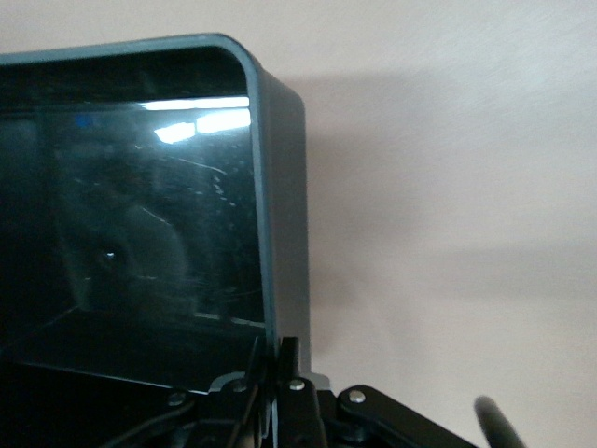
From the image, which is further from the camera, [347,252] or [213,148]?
[347,252]

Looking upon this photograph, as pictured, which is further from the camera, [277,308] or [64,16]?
[64,16]

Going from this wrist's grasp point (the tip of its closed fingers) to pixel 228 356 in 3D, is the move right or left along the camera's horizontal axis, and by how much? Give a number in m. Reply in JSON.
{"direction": "left", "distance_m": 0.039}

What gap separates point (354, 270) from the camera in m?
0.247

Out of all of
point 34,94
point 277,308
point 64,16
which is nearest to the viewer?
point 277,308

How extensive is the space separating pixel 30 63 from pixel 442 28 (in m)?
0.192

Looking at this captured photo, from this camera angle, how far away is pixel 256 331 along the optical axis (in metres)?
0.252

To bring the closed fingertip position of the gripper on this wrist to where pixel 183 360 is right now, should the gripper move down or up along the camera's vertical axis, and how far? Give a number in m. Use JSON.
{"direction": "down", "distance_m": 0.033}

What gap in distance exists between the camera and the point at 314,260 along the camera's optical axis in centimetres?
24.8

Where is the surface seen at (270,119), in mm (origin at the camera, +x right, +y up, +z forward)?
(-10, 34, 116)

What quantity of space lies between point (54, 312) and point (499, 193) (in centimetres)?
32.8

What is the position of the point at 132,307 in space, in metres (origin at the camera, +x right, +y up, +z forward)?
(-0.127, -0.062, 0.270)

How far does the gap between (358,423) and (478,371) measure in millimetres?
191

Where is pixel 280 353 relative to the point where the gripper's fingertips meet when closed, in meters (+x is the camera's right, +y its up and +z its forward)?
(0.003, 0.010, -0.023)

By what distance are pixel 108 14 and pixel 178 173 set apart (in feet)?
0.361

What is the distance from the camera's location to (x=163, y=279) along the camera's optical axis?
25.6 centimetres

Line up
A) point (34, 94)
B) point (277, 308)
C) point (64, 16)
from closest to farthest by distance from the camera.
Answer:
point (277, 308)
point (34, 94)
point (64, 16)

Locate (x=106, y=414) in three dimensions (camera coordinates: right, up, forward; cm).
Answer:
(-12.1, -11.8, 22.3)

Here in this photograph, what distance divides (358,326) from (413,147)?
129 millimetres

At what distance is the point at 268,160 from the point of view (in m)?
0.114

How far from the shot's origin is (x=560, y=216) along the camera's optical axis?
0.213m

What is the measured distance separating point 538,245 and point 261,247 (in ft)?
0.614

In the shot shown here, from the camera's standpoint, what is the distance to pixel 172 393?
11.0 cm

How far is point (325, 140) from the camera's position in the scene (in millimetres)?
224

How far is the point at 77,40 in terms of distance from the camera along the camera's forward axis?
233 mm

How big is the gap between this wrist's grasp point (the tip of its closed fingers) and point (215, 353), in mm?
101

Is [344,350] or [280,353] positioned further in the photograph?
[344,350]
